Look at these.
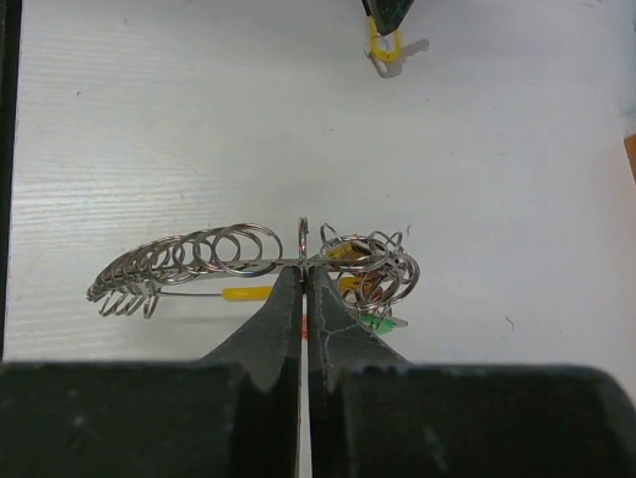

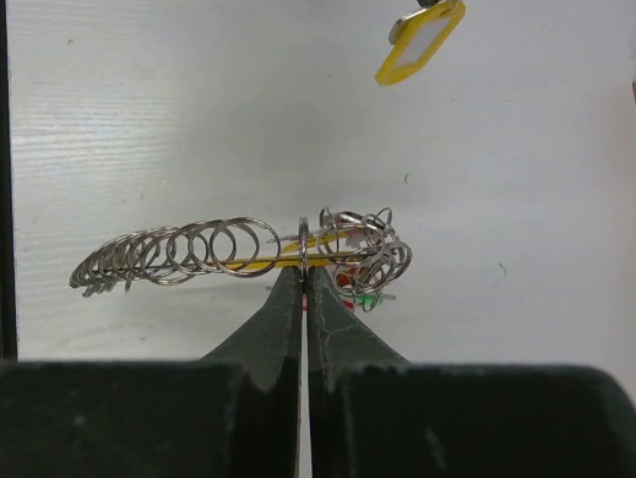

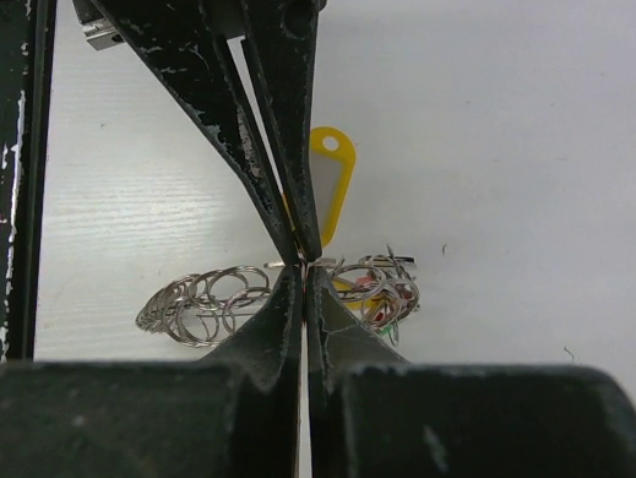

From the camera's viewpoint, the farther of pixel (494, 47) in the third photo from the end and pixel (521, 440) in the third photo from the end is pixel (494, 47) in the third photo from the end.
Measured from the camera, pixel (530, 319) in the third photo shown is 29 centimeters away.
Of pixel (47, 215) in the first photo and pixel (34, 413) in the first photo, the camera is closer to pixel (34, 413) in the first photo.
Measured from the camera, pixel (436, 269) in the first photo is 32 centimeters away.
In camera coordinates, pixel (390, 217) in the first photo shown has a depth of 32 centimeters.
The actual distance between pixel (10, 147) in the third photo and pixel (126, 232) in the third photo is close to 9 centimeters.
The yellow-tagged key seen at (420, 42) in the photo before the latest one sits 16 centimeters from the camera.
